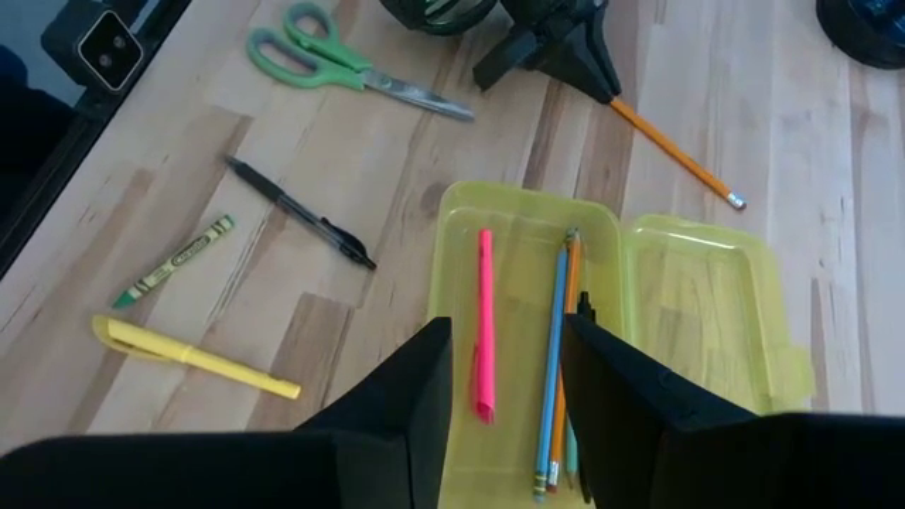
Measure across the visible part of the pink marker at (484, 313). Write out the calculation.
Real size ≈ 13.7 cm
Opposite edges: (484, 229), (484, 422)
Apparent size = 422 - 229 = 193 px
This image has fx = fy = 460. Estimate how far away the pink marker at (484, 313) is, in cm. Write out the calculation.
Depth = focal length × real size / apparent size = 460 × 13.7 / 193 = 32.7 cm
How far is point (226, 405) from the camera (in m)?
0.29
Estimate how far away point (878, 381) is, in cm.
36.8
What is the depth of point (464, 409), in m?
0.31
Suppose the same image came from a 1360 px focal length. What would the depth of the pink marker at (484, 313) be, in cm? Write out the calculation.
Depth = focal length × real size / apparent size = 1360 × 13.7 / 193 = 96.5 cm
